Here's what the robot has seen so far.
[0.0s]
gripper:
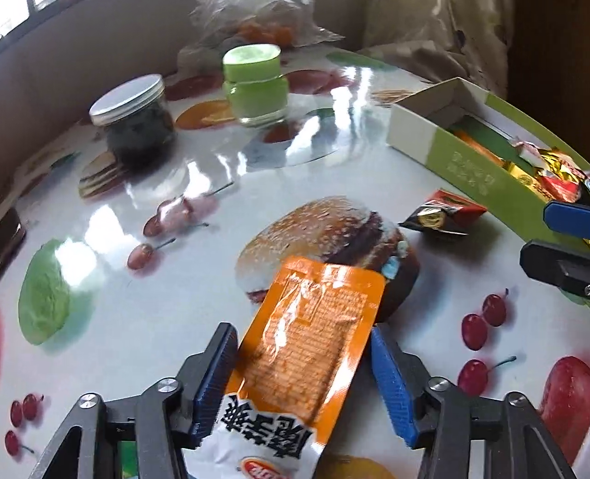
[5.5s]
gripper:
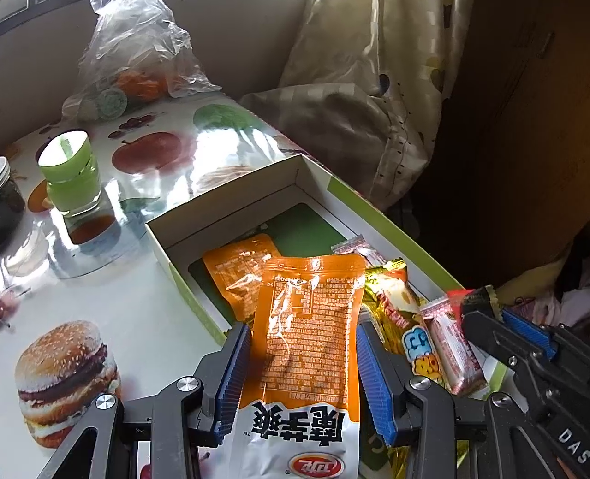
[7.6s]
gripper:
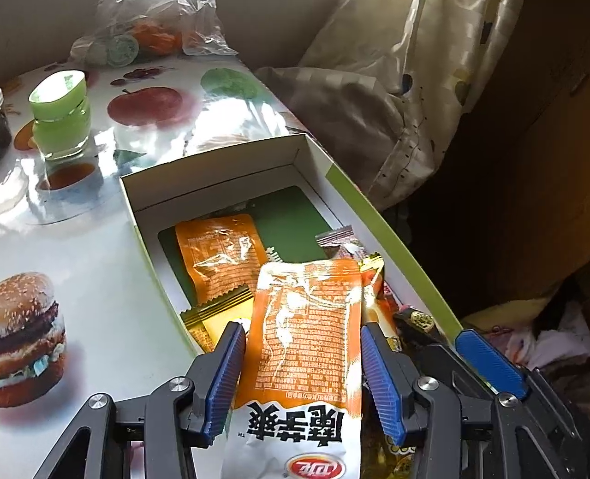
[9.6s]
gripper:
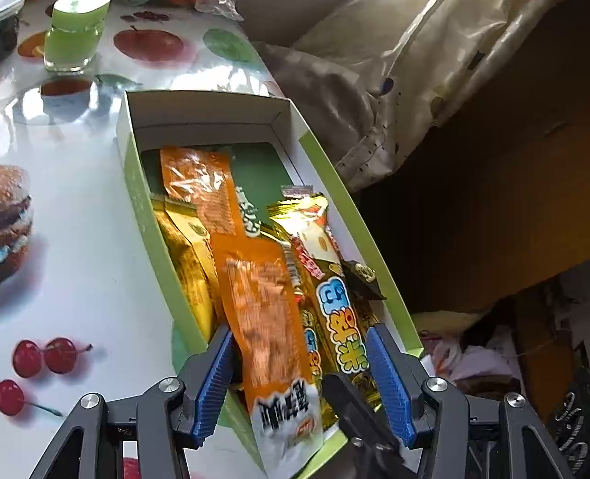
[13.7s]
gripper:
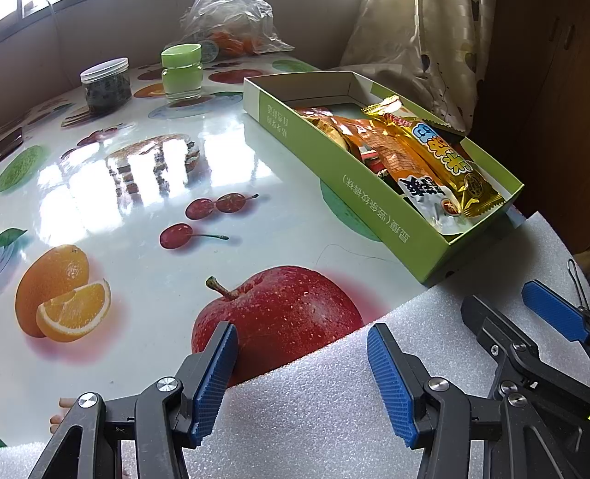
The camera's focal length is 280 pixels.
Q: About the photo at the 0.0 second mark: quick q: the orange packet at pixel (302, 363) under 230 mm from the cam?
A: yep
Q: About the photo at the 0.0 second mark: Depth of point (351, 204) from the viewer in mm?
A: 173 mm
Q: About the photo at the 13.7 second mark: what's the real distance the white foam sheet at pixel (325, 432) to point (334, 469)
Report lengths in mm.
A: 17 mm
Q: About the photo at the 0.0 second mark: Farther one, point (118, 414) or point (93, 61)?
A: point (93, 61)
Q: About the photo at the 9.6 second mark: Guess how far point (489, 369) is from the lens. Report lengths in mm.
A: 732 mm
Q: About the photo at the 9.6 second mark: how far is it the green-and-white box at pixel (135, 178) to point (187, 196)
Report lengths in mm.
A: 37 mm
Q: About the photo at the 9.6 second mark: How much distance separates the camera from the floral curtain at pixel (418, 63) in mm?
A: 454 mm
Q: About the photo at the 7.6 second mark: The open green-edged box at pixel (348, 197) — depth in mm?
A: 211 mm
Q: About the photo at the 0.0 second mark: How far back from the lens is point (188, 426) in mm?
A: 62 mm
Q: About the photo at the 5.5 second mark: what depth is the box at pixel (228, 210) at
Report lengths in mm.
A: 226 mm
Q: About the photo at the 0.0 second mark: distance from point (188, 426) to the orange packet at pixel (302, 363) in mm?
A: 56 mm
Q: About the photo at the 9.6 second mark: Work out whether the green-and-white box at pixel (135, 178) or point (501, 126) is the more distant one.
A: point (501, 126)
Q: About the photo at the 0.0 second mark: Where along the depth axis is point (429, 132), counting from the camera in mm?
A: 171 mm
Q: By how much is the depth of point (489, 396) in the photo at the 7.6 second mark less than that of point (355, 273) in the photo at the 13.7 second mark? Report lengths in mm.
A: 63 mm
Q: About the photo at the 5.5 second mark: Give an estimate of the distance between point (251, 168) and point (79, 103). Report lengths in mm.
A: 291 mm
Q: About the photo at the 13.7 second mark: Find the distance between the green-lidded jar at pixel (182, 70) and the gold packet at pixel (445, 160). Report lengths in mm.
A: 304 mm
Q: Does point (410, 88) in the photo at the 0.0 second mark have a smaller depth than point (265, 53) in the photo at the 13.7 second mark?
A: yep
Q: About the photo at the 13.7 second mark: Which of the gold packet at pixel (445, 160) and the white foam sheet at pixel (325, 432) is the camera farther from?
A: the gold packet
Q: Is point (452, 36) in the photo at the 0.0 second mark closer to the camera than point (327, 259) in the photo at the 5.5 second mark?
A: nope
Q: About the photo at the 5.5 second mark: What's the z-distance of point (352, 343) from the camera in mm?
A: 118 mm
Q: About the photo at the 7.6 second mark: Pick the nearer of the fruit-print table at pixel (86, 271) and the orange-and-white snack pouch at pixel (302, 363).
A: the orange-and-white snack pouch
